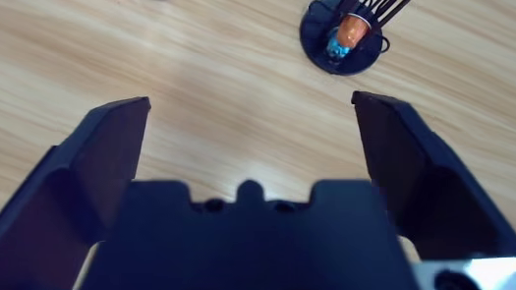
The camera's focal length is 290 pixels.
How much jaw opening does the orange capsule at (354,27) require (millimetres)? 26 millimetres
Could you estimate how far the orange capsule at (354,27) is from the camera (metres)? About 0.31 metres from the camera.
